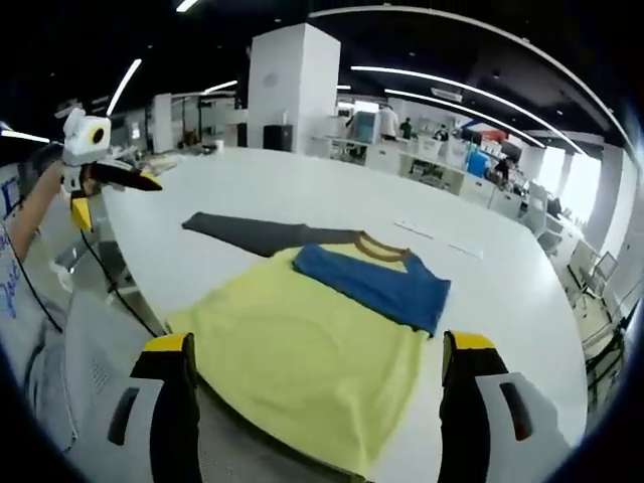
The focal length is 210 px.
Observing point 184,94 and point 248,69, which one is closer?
point 248,69

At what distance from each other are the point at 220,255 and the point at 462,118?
683.7 centimetres

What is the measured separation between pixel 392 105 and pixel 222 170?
252.45 inches

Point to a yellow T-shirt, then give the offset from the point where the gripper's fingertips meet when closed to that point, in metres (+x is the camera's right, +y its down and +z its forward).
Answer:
[302, 352], offset (-0.033, 0.090, 0.127)

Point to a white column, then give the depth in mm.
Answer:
[292,86], 2325 mm

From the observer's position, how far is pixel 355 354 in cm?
25.6

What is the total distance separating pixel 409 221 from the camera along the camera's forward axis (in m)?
0.613

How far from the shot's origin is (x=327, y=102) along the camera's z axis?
2849 mm

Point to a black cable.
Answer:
(114, 288)

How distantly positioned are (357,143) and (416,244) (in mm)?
2183

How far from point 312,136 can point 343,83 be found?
13.276 feet

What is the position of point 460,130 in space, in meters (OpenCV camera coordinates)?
(3.716, -2.944, 4.095)

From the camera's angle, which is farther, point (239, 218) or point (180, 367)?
point (239, 218)

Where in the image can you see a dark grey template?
(257, 233)

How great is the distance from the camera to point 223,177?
2.794 ft

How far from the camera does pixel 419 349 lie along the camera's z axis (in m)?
0.255

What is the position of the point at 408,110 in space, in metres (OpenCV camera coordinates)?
(2.707, -4.009, 5.131)

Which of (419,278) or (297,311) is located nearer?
(297,311)

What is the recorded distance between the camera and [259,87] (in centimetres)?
252.9

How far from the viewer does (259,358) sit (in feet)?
0.787

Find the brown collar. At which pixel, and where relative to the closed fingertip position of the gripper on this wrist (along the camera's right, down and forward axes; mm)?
(380, 245), offset (135, -49, 358)

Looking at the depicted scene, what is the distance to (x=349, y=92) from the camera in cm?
554.7

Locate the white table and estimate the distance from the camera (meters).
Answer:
(302,186), 0.789 meters
